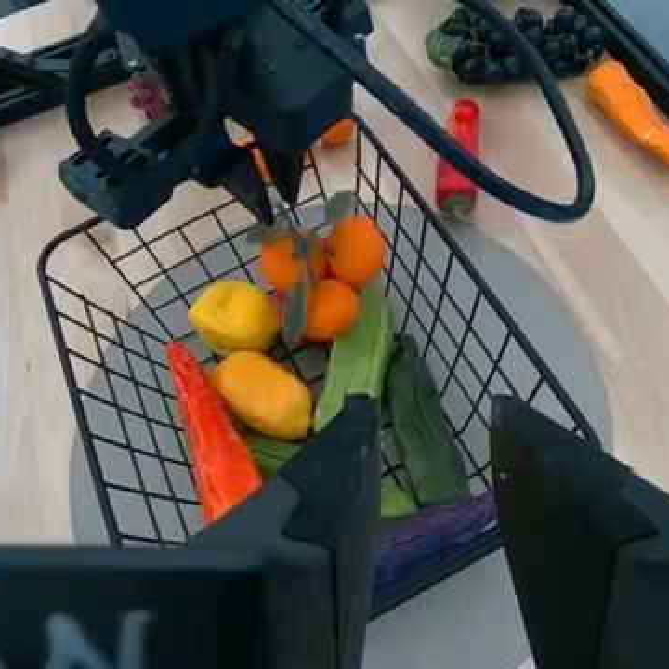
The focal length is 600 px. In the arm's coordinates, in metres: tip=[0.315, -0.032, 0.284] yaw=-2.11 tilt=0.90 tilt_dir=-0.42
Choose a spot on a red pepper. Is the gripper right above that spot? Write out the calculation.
Red pepper: at (203, 446)
Going straight down, the gripper lands at: (459, 607)
Offset right in the image ≈ -0.144 m
Offset up in the image ≈ 0.083 m
Image right, in the arm's axes = (cos(yaw), sin(yaw)) = (cos(-2.11), sin(-2.11)) = (-0.513, -0.858)
Image up, in the arm's axes = (-sin(yaw), cos(yaw)) = (0.858, -0.513)
Move = offset right × image right + offset up × image up = -0.144 × (-0.513, -0.858) + 0.083 × (0.858, -0.513) = (0.145, 0.081) m
Target = tip + move = (0.315, -0.032) + (0.145, 0.081) = (0.460, 0.049) m
Distance to move = √(0.145² + 0.081²) = 0.166 m
Lined up (within 0.02 m)? 0.166 ≥ 0.02, so no
